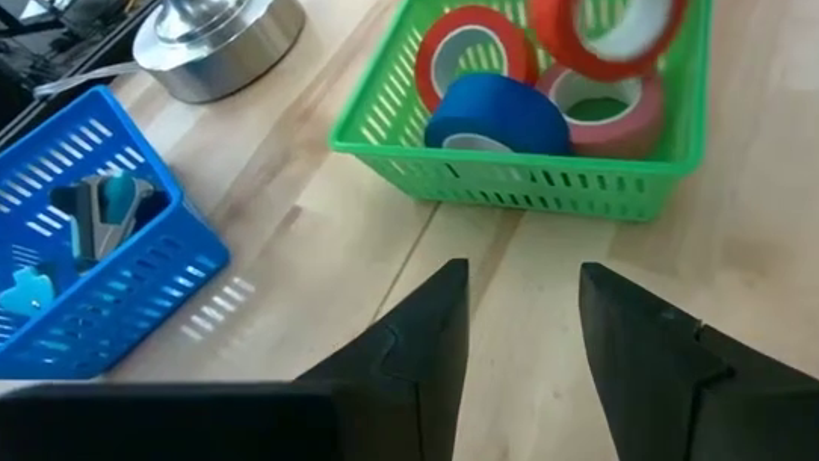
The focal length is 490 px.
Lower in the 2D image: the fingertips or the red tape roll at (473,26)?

the fingertips

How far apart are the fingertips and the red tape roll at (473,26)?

16.9 centimeters

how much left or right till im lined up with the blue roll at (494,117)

left: 0.5 centimeters

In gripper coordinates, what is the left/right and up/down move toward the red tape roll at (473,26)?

left: 1.4 centimeters; up: 5.2 centimeters

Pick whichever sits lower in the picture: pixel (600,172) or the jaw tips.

the jaw tips

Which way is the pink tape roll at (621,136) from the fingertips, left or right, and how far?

right: 5.1 centimeters

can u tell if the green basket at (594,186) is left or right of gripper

right

